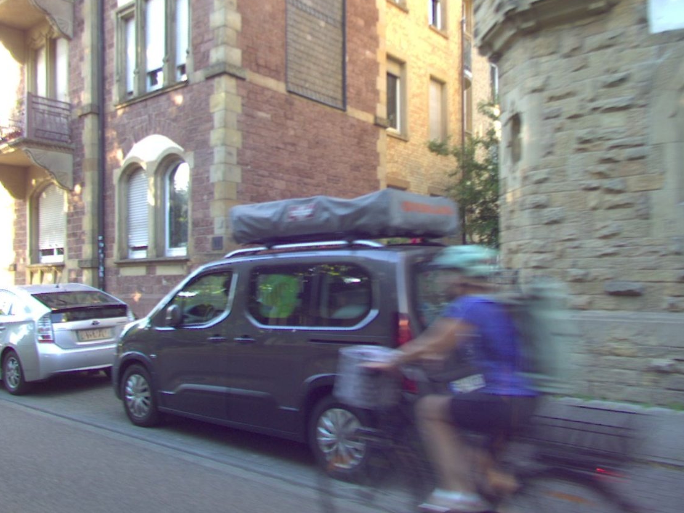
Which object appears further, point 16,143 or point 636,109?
point 16,143

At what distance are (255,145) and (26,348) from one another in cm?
580

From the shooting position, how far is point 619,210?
7.11 m

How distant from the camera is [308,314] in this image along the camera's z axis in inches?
215

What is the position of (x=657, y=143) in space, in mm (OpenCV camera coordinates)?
(3420, -1188, 6896)

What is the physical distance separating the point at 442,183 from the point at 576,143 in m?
11.6

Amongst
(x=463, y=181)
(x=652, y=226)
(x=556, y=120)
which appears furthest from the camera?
(x=463, y=181)

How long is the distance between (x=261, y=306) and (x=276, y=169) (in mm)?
7455

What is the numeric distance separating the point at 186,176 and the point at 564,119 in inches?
305

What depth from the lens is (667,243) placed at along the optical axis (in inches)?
268

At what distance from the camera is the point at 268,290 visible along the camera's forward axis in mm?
5260

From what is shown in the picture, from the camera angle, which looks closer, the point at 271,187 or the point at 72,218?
the point at 271,187

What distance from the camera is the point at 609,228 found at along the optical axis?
711 cm

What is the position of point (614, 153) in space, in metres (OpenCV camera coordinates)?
(3.06, -1.13, 7.12)

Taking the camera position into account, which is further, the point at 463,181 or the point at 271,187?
the point at 463,181

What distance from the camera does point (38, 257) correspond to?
15623 mm

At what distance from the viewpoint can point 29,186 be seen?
15.5 meters

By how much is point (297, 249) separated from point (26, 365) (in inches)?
187

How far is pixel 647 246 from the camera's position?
272 inches

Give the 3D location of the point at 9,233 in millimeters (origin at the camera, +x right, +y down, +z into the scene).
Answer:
(-8966, -617, 16146)

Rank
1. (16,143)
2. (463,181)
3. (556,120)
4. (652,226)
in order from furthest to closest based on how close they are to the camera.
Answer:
1. (463,181)
2. (16,143)
3. (556,120)
4. (652,226)

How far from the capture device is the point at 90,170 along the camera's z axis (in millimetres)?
13721

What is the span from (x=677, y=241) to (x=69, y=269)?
490 inches
